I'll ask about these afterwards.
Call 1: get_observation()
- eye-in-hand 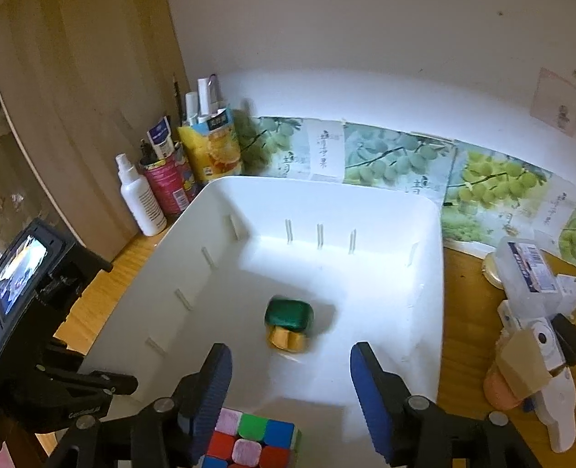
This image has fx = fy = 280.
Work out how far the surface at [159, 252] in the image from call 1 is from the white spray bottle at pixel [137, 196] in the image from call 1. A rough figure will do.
Approximately 18 centimeters.

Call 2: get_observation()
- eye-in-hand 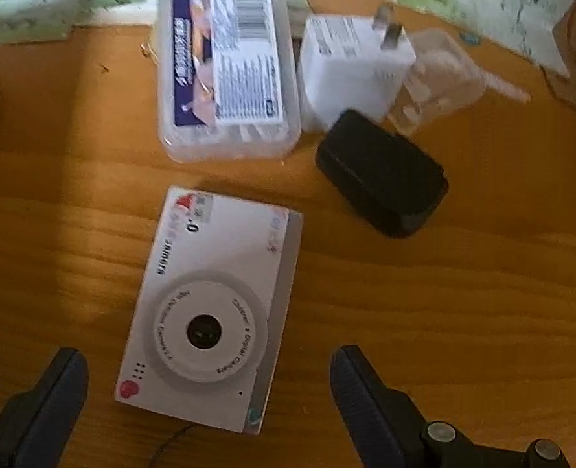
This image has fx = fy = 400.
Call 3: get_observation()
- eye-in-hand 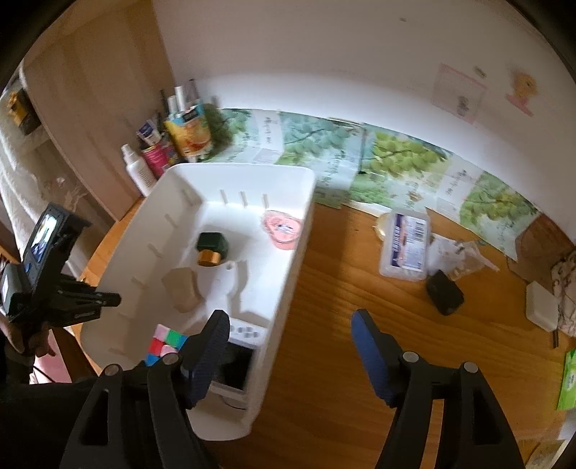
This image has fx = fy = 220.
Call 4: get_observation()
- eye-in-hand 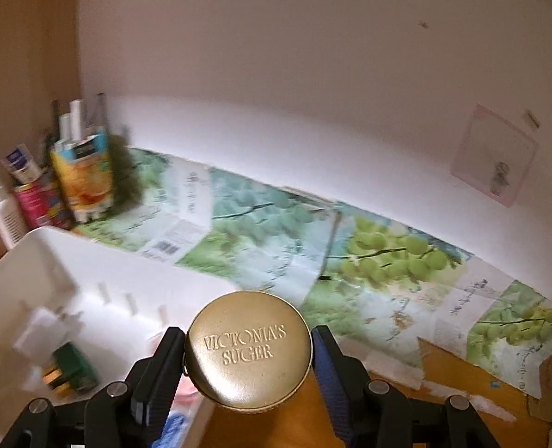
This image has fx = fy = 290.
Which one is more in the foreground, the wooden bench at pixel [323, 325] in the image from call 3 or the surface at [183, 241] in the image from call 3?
It looks like the wooden bench at pixel [323, 325] in the image from call 3 is nearer.

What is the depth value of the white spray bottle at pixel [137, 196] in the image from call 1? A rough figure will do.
It's roughly 38 centimeters from the lens.

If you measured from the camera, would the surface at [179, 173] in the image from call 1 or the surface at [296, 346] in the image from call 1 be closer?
The surface at [296, 346] in the image from call 1.

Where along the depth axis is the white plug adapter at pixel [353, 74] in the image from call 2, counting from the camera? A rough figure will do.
Somewhere near 17 centimeters.

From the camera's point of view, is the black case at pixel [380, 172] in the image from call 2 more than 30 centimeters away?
no

